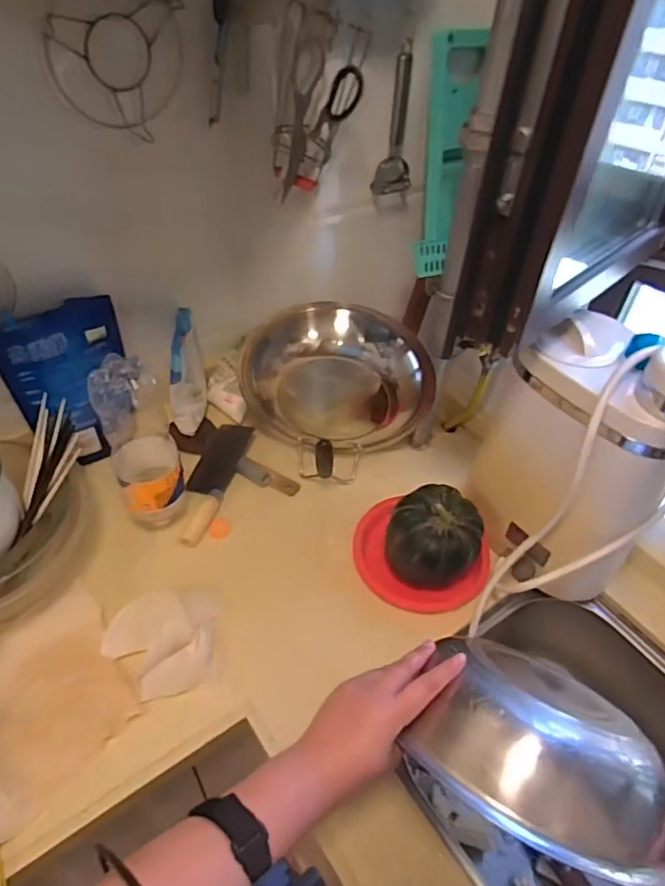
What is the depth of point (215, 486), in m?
0.920
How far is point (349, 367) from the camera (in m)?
0.879
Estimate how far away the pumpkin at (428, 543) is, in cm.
79.5
